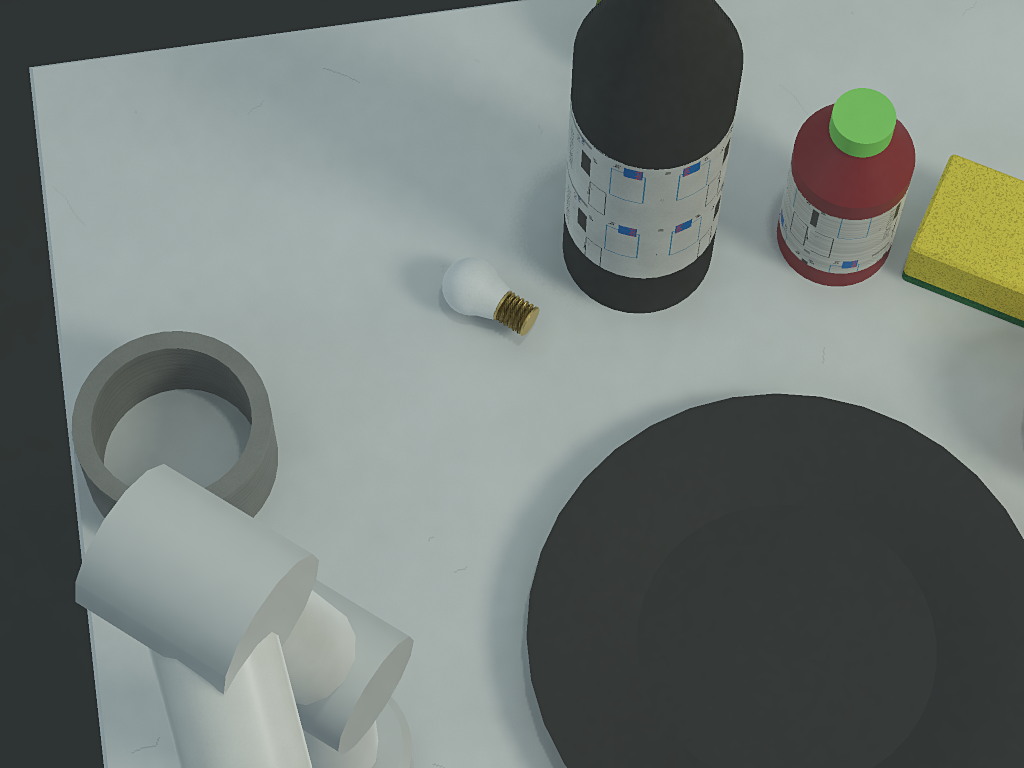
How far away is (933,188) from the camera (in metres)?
1.403

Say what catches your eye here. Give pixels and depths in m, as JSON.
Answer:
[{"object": "plate", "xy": [781, 599], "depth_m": 1.306}, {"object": "bulb", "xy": [486, 295], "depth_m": 1.349}]

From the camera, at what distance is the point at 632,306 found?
1.365 meters

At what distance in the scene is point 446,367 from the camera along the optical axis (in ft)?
4.459

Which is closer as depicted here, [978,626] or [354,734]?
[354,734]

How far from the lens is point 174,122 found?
1.415 m

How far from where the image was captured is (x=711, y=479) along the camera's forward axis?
132.5 cm

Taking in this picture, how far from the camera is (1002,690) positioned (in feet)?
4.196

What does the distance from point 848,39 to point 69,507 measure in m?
1.019

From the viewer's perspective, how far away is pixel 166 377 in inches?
52.69

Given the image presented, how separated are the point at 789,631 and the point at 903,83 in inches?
12.25

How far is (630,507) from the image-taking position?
1.316 metres

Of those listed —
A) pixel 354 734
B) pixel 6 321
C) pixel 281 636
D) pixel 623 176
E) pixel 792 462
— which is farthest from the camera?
pixel 6 321

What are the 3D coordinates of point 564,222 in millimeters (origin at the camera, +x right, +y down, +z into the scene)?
(26, -80, 1358)

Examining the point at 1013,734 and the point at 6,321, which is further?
the point at 6,321

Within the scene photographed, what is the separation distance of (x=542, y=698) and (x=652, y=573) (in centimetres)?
8.7

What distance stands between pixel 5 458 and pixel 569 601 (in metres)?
1.076

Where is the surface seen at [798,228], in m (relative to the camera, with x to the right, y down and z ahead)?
(0.141, -0.076, 1.346)
